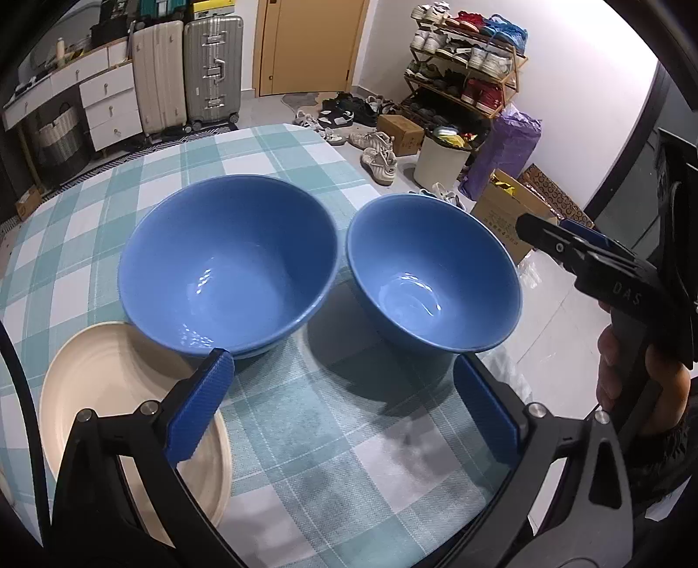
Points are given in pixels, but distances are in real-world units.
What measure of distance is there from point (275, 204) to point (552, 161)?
1.809 m

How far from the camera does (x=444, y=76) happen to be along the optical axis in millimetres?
1352

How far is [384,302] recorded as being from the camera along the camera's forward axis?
28.5 centimetres

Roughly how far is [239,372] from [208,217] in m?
0.169

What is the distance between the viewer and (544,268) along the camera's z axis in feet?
4.335

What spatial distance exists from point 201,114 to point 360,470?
2.018m

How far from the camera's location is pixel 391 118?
157.3 cm

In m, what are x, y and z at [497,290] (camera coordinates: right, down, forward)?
(0.162, 0.018, 0.246)

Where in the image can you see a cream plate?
[109, 393]

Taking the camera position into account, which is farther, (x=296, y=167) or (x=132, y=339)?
(x=296, y=167)

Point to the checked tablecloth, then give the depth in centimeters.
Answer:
(332,459), 20.3 centimeters

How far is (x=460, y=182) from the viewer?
1525 mm

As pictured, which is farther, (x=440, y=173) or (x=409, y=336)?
(x=440, y=173)

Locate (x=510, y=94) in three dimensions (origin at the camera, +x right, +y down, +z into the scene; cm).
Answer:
(105.3, -111.8, 113.8)

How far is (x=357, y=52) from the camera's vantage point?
1.979m

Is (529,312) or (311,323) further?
(529,312)

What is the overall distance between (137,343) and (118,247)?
18.5cm

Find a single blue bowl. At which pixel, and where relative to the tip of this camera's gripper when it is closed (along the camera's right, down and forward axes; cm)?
(432, 280), offset (10.8, -2.7, 17.8)

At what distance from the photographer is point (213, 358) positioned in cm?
9.1

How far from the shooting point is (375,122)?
5.694ft
